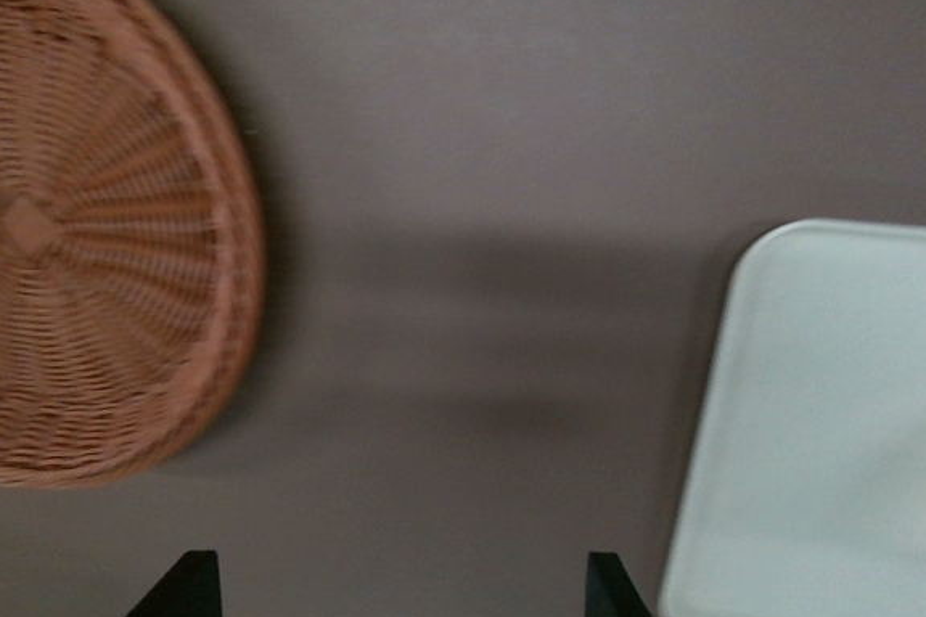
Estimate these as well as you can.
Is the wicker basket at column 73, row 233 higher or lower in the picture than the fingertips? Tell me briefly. The wicker basket at column 73, row 233 is higher in the picture.
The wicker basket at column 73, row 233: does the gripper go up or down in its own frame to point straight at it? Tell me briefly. Shift up.
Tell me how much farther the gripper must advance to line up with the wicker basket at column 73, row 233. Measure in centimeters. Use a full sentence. The forward distance from the fingertips along the gripper's pointing direction to the wicker basket at column 73, row 233 is 20.6cm.
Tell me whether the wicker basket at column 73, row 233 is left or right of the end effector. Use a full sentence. To reach the wicker basket at column 73, row 233, the hand has to go left.
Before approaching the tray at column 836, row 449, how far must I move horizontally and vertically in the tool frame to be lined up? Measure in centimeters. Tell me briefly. Shift 22.7cm right and 2.7cm down.
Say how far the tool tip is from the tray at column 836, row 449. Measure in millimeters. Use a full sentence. Distance from the claw tips to the tray at column 836, row 449 is estimated at 291mm.
